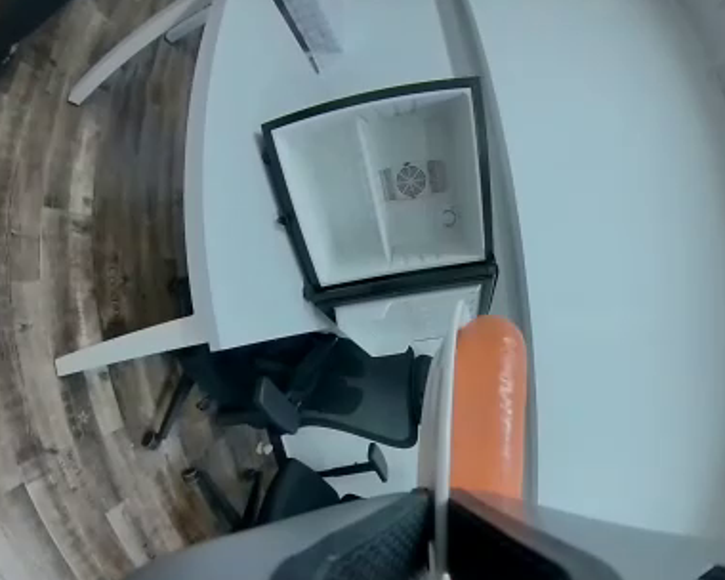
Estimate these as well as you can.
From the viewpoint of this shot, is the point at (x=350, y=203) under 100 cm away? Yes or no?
Yes.
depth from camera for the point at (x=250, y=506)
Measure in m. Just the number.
1.123
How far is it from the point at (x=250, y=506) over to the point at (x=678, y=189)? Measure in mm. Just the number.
2636
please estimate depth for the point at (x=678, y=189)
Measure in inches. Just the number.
36.0
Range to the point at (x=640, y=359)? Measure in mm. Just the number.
943
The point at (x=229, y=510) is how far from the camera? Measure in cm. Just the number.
103.8
